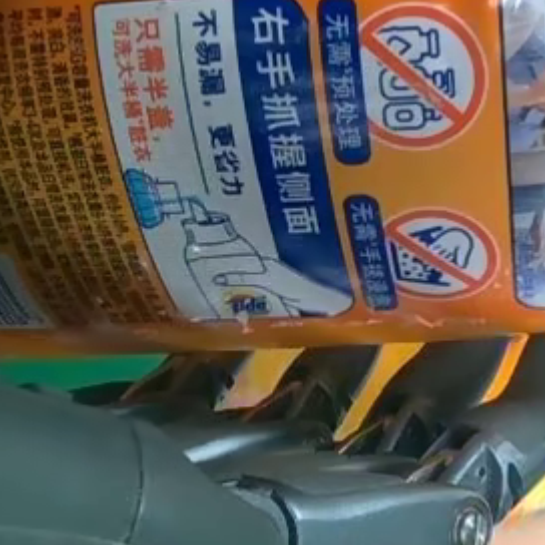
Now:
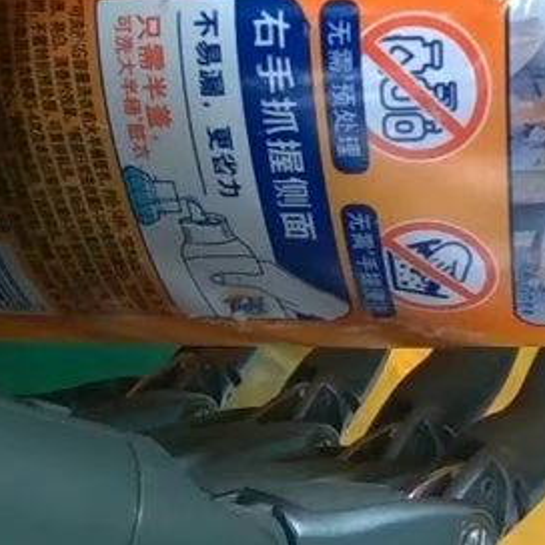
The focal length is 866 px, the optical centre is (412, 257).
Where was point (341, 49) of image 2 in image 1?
moved
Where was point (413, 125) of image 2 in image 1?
moved
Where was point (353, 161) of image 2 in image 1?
moved
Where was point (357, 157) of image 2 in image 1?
moved
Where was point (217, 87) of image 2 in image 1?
moved
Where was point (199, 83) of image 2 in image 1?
moved
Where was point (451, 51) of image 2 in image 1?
moved
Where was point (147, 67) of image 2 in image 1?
moved
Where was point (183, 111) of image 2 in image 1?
moved
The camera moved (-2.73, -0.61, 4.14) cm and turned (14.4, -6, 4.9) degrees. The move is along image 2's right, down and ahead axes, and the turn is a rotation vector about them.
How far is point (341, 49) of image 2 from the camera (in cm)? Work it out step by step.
Same point in image 1: it moved, so can't triangulate
Depth by eye ≈ 9.8 cm
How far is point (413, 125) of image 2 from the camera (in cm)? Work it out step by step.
Same point in image 1: it moved, so can't triangulate
Depth by eye ≈ 9.9 cm
